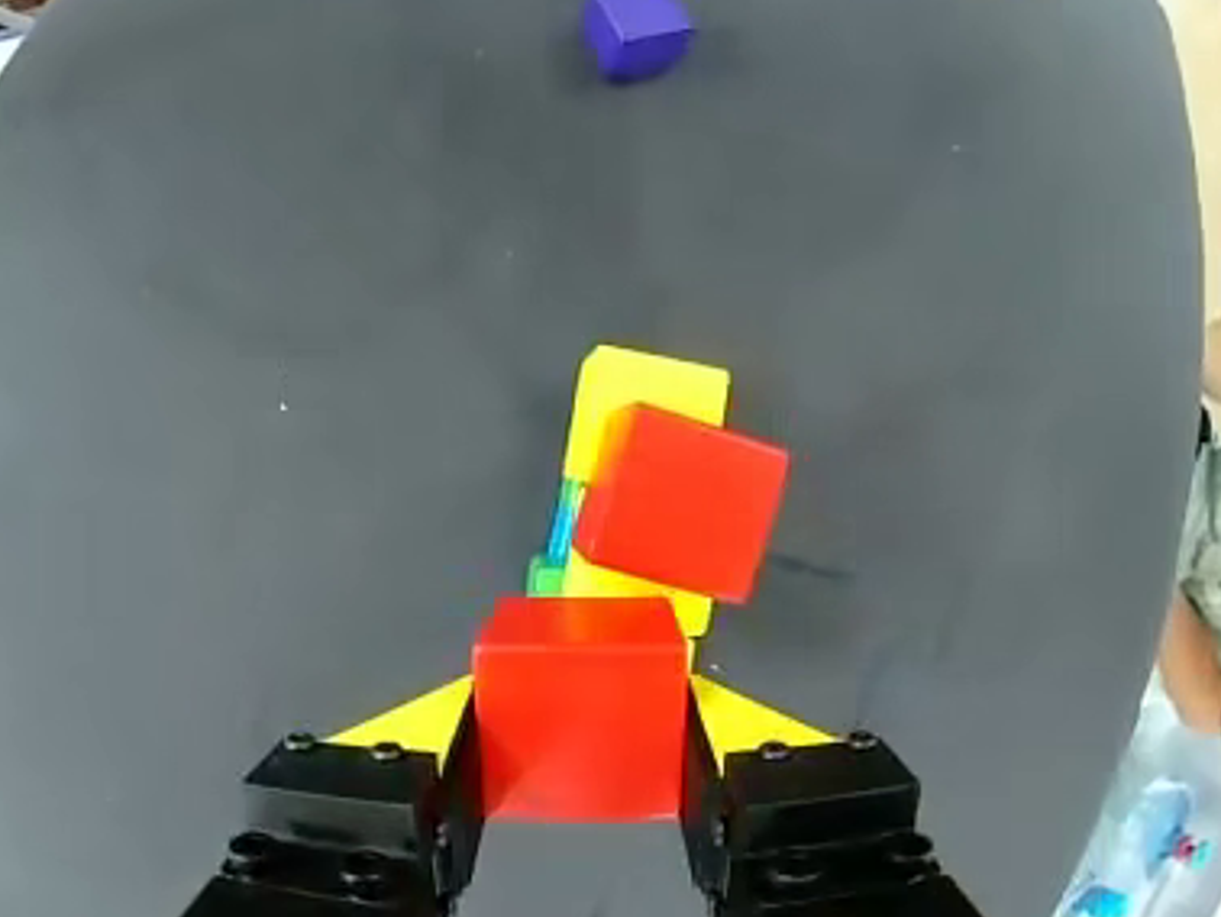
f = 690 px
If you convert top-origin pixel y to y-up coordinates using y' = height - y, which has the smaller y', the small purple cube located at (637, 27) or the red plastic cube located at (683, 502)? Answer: the red plastic cube
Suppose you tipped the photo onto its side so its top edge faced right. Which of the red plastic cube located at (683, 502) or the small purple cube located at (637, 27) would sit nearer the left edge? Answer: the red plastic cube
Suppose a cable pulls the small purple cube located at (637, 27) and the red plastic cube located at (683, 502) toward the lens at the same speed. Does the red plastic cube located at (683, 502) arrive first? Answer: yes
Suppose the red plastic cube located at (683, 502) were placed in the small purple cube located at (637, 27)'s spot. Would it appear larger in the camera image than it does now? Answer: no
